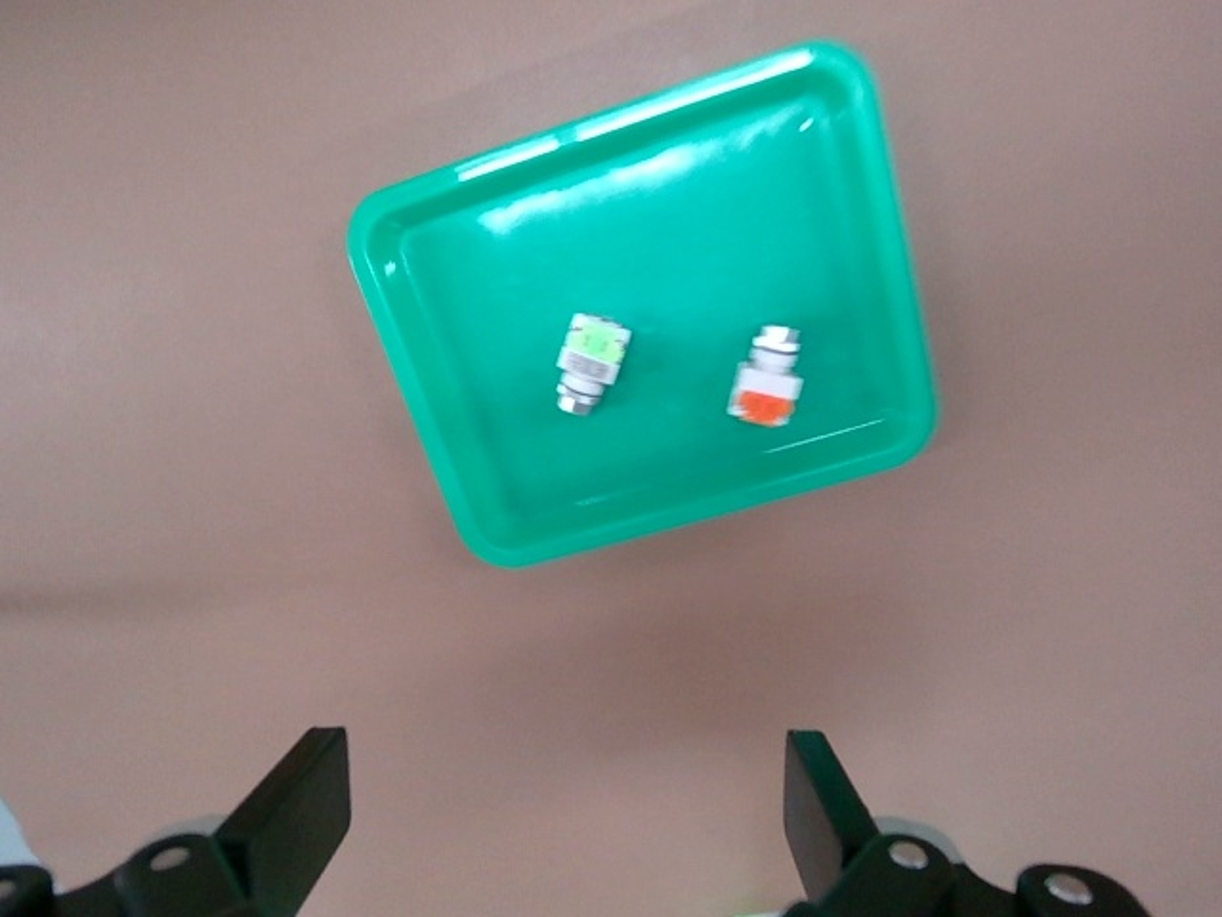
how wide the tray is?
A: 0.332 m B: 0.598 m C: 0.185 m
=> A
